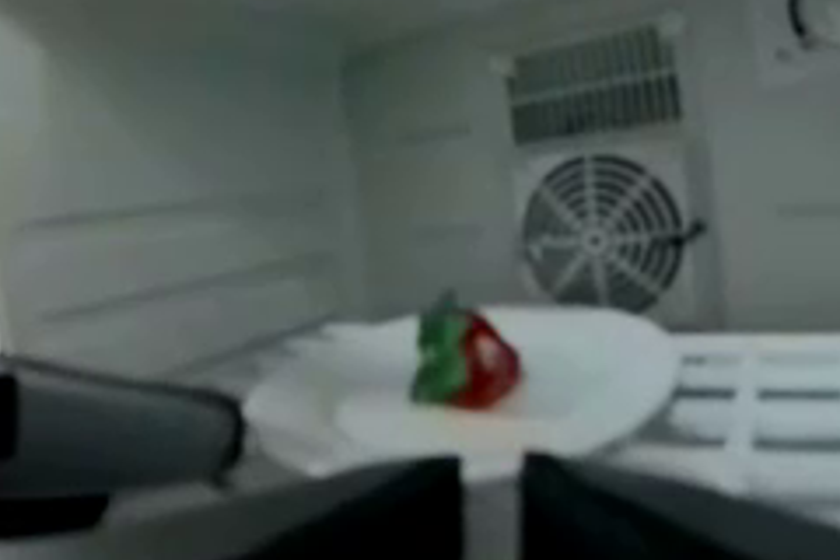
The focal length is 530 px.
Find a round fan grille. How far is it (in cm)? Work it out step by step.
Location: (600, 225)
Edges: (523, 232), (684, 232)
Size in the image = 684 − 523 = 161 px
True size ≈ 7.9 cm
Distance from the camera = focal length × true size ÷ size in the image = 530 × 7.9 ÷ 161 = 26.0 cm
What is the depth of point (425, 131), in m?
0.301
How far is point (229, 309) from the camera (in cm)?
26.2
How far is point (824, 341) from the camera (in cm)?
18.1
